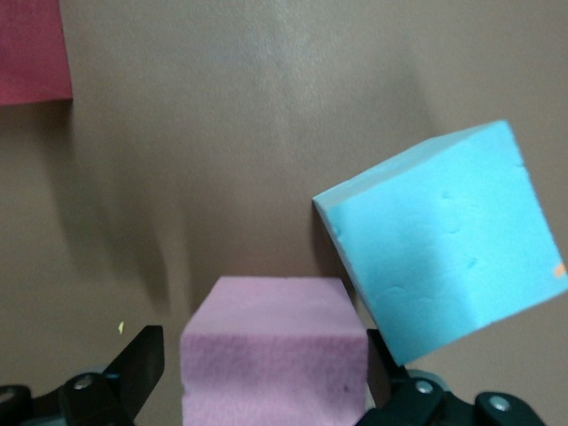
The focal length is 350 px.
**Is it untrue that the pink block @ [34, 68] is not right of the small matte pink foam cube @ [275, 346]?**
No.

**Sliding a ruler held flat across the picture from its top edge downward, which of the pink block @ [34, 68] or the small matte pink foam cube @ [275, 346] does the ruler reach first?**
The pink block.

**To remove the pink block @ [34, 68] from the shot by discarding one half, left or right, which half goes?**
Left.

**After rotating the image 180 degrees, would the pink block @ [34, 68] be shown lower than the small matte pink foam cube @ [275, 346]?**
Yes.

